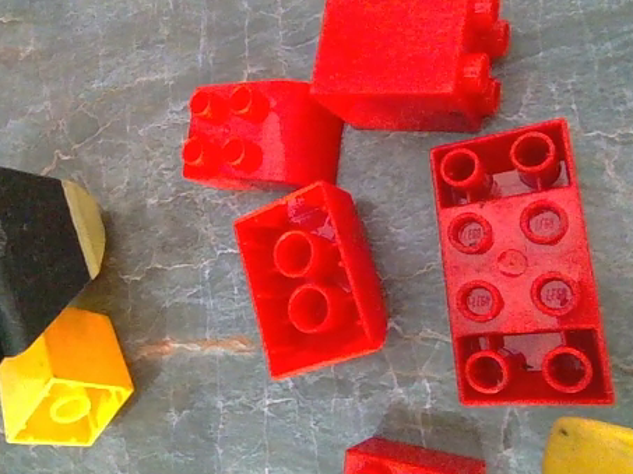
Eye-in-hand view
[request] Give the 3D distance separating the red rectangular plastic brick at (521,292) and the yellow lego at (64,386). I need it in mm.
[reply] About 141 mm
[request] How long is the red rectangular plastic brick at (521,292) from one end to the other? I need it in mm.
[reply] About 62 mm
